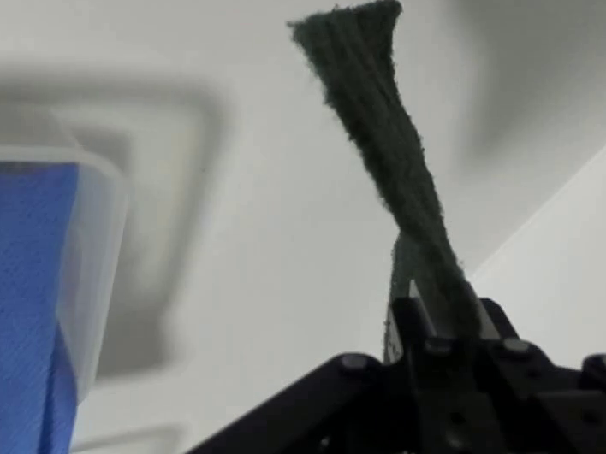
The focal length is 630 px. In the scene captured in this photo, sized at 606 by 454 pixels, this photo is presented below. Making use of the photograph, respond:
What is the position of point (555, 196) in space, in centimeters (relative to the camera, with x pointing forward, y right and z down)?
(54.5, 22.4, -2.7)

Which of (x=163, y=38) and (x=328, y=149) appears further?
(x=328, y=149)

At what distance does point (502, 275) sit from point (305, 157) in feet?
0.90

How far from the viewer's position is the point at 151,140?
32.2 centimetres

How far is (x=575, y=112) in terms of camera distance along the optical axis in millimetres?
479

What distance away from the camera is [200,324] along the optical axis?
449 millimetres

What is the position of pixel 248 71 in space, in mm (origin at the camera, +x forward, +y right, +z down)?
(320, -27, -78)

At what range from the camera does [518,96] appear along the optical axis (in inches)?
17.01

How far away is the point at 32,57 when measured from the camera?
26.8 cm

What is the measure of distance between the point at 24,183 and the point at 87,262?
10.3cm

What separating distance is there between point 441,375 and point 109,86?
0.23 metres

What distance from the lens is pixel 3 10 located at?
0.831 ft

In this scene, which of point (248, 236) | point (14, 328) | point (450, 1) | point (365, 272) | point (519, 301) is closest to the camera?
point (14, 328)

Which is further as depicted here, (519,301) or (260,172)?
(519,301)

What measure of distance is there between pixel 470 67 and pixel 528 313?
0.854 ft

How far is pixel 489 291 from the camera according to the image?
1.886 feet

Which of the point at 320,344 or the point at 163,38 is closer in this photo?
the point at 163,38

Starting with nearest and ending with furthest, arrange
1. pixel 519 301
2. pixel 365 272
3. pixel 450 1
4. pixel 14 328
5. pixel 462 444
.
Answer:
pixel 462 444, pixel 14 328, pixel 450 1, pixel 365 272, pixel 519 301

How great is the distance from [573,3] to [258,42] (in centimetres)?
21.8

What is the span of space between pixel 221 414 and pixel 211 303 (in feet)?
0.54

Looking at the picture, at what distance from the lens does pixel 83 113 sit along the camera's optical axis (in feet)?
0.96

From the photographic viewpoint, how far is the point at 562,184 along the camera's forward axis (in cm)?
54.1

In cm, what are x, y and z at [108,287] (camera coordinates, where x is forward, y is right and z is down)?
(36.2, -11.0, 3.5)
